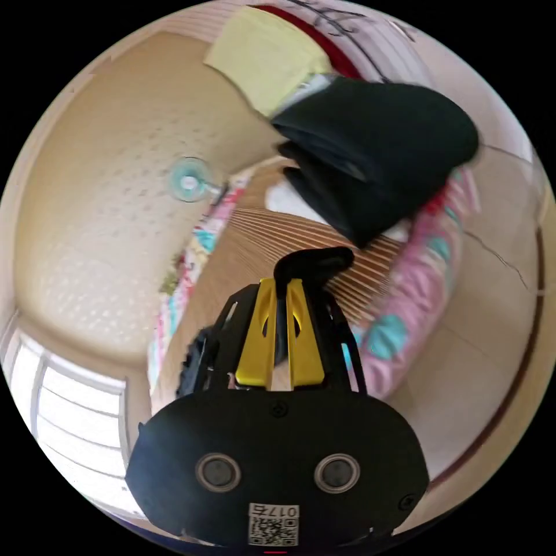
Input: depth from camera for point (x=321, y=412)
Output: 1.7 in.
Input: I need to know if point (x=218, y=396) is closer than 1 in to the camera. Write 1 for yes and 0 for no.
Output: 0
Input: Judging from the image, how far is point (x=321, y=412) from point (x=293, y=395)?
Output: 0.4 in.
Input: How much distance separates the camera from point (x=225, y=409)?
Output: 1.7 in.
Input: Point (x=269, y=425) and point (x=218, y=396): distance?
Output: 0.8 in.
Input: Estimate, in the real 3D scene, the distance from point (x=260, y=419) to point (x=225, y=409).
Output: 0.5 in.
